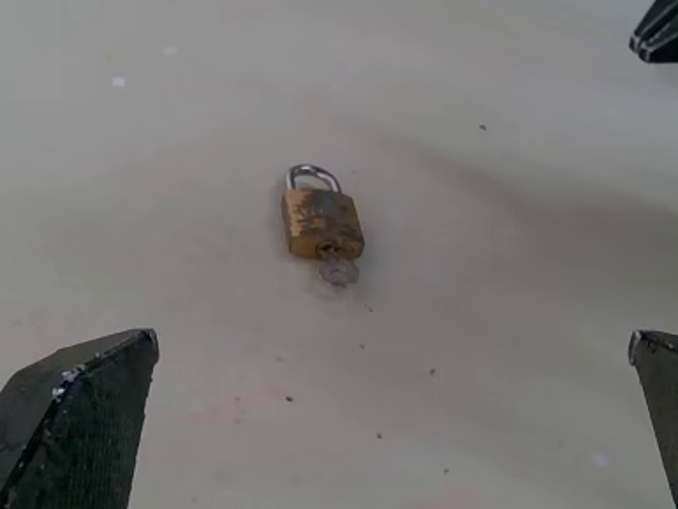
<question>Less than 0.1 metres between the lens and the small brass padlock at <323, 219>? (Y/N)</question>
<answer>N</answer>
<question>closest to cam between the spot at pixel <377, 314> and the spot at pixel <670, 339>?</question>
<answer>The spot at pixel <670, 339>, I think.</answer>
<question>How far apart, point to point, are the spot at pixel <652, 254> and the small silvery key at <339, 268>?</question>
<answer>Around 0.135 metres.</answer>
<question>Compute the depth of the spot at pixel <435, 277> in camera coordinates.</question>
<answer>About 0.228 metres.</answer>
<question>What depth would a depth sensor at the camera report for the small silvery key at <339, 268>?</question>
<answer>Depth: 0.219 metres.</answer>
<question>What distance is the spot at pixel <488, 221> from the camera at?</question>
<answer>It's 0.259 metres away.</answer>
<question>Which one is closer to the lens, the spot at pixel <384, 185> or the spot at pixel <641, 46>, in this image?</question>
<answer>That's the spot at pixel <641, 46>.</answer>
